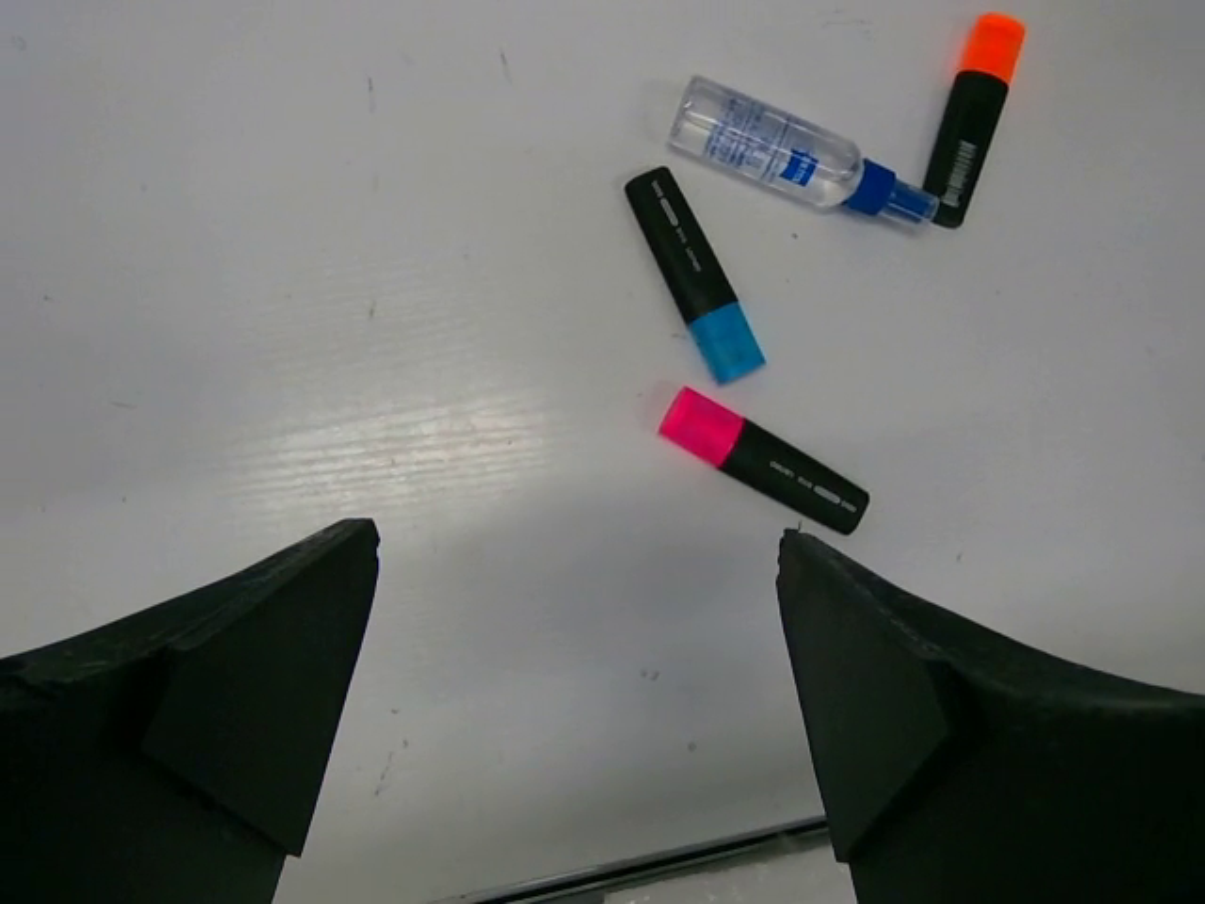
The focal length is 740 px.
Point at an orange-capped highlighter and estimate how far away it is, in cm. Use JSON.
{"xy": [993, 48], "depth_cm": 35.8}
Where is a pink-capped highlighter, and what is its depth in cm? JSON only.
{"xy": [697, 424], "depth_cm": 33.7}
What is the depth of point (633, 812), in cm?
34.5
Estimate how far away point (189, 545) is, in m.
0.326
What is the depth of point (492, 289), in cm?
34.4
